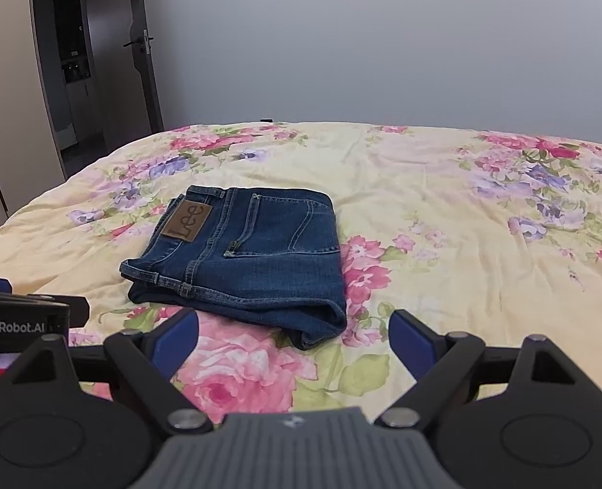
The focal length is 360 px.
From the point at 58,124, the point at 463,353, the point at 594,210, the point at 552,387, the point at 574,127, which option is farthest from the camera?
the point at 58,124

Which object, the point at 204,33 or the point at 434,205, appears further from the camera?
the point at 204,33

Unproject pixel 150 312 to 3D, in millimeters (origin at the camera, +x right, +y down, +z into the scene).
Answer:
(-172, 80, 391)

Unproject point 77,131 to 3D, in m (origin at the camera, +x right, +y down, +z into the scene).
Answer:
(-2.696, -1.341, 3.643)

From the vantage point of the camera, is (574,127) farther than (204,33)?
No

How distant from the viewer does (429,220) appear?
21.00 inches

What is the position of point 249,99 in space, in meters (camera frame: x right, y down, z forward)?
(-0.336, -0.947, 2.232)

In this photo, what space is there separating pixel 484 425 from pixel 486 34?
2.06 m

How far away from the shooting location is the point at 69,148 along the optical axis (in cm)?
355.8

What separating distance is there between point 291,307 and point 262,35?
209.3 centimetres

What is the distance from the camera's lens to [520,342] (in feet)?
1.04

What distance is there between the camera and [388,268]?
1.469 feet

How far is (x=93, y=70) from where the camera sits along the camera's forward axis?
2312 mm

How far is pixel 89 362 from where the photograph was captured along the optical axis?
0.265ft

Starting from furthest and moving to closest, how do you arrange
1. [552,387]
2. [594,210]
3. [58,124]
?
[58,124], [594,210], [552,387]

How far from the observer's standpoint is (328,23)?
70.42 inches

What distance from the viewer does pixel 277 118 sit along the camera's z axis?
2239 mm

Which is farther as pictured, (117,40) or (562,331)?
(117,40)

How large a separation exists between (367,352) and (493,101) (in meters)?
1.86

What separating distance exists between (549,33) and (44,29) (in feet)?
16.52

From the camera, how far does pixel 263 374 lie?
32.7 cm

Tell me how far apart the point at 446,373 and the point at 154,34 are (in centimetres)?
286.4

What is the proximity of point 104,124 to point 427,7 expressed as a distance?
8.206ft
